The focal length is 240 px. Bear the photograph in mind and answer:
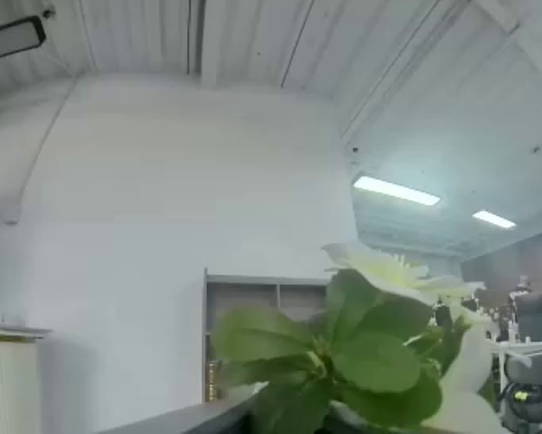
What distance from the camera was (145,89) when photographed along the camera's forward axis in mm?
1474

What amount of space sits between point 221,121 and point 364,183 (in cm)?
146.6

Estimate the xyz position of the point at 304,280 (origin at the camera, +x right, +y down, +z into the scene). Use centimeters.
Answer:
(14.9, 27.6, 102.2)

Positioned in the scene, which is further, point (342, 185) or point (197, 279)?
point (342, 185)

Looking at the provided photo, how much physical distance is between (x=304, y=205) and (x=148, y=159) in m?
0.885

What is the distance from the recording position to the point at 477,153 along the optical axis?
2.440m

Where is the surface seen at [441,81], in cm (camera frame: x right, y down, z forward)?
(140.1, -121.9, 176.4)

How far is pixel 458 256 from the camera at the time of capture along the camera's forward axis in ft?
15.972

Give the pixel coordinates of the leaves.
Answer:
(339, 358)

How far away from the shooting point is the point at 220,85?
1676 mm

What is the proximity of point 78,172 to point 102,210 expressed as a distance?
29.2 cm

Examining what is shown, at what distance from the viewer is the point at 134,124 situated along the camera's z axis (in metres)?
1.317

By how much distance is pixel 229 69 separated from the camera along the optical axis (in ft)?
5.687

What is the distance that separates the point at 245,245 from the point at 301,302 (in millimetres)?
391

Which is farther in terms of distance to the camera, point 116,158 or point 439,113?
point 439,113

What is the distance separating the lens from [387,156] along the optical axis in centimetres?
260.7

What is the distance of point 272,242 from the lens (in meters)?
1.212

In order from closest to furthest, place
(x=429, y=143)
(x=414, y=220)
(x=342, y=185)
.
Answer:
(x=342, y=185) < (x=429, y=143) < (x=414, y=220)
